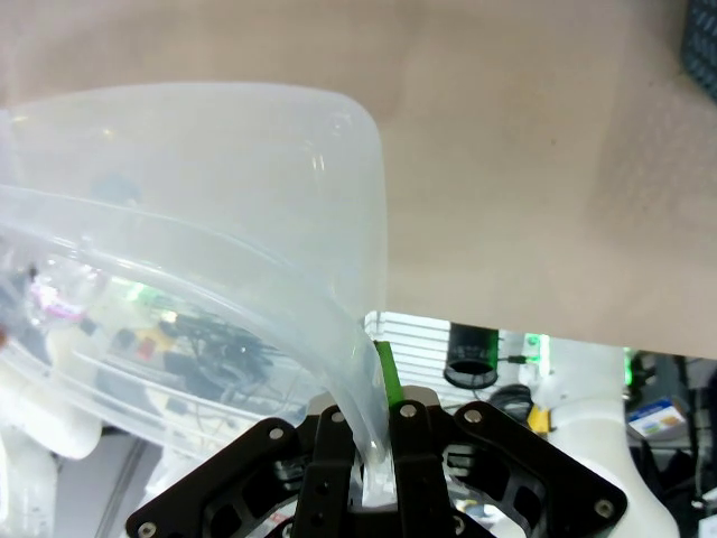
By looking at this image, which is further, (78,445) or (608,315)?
(78,445)

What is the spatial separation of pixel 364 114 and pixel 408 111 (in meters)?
0.030

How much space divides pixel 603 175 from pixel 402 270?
0.194 meters

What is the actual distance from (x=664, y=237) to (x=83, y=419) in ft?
2.464

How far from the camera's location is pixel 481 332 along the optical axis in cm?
57.7

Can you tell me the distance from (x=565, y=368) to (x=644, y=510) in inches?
8.91

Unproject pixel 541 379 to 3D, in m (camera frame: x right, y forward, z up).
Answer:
(0.259, 0.527, -0.144)

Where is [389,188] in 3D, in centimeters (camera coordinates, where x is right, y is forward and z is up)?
(2.3, 30.5, 6.8)

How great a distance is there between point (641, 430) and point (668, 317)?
1.400 meters

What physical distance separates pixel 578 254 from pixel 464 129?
5.84 inches

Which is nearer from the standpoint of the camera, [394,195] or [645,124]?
[645,124]

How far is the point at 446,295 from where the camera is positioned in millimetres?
383

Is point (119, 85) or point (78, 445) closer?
point (119, 85)

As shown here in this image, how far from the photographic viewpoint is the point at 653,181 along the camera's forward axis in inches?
9.47

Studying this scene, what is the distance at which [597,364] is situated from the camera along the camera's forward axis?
472 millimetres

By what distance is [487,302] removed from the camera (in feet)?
1.235

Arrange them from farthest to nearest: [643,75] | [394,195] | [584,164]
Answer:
[394,195] → [584,164] → [643,75]

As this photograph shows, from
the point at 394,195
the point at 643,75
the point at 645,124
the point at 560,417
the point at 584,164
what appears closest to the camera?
the point at 643,75

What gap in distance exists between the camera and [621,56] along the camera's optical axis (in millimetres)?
188

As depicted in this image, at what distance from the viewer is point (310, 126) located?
0.266 metres

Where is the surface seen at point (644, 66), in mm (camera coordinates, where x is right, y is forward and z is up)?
(181, 187, 134)

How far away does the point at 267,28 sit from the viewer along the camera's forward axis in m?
0.233

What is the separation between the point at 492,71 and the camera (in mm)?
224
